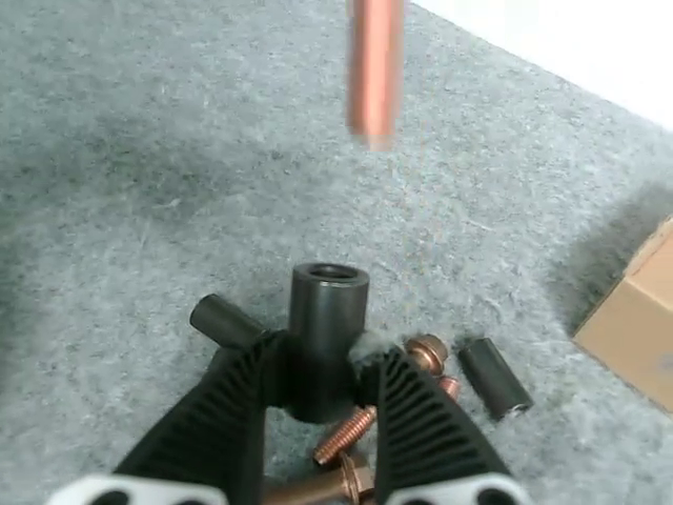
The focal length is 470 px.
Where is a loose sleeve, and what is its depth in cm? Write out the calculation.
Position in the image: (495, 377)
Edge pixels: (472, 388), (508, 365)
Apparent size = √((508 − 472)² + (388 − 365)²) = 43 px
Actual size ≈ 1.9 cm
Distance = focal length × actual size / apparent size = 470 × 1.9 / 43 = 20.8 cm
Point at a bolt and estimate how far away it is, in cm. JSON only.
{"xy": [374, 69], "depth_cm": 8.8}
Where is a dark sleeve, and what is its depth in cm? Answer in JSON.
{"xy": [329, 306], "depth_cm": 10.8}
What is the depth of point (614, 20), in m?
0.401
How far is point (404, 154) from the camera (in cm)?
33.8
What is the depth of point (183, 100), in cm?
35.2
